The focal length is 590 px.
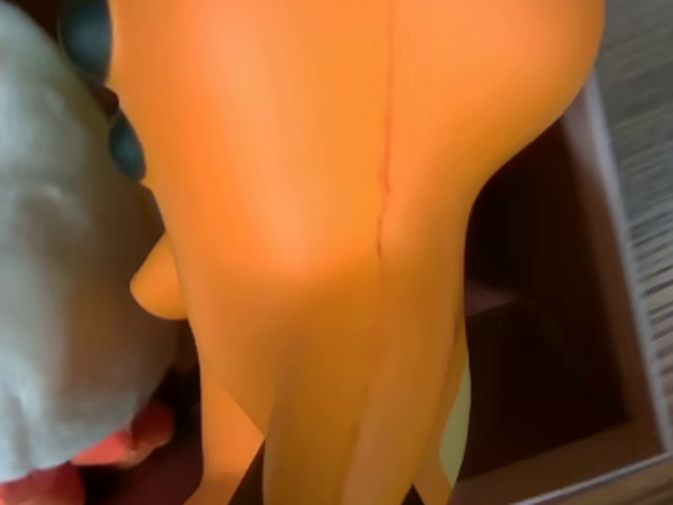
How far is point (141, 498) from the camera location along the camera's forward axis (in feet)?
0.560

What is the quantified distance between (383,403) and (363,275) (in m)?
0.015

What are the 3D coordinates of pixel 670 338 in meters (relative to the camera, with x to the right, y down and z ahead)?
(0.126, 0.032, 0.221)

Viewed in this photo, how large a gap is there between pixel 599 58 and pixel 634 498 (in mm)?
177

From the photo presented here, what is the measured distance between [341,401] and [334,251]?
17 mm

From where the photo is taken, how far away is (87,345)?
0.447 ft

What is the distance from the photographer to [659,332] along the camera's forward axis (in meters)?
0.220

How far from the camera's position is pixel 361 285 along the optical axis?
0.214 feet

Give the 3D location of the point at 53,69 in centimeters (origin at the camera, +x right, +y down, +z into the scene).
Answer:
(-7.1, -4.6, 14.4)

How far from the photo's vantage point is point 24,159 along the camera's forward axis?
0.134 m

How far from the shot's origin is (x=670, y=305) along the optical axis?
217mm

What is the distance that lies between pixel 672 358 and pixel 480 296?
0.263ft

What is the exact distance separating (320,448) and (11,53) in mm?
126

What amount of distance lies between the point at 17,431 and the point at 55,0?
0.417 ft

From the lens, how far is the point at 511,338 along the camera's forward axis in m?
0.197

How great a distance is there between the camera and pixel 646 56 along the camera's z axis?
0.190 m

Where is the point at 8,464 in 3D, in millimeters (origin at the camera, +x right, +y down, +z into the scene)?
(-74, 47, 131)

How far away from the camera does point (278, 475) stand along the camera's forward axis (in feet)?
0.226
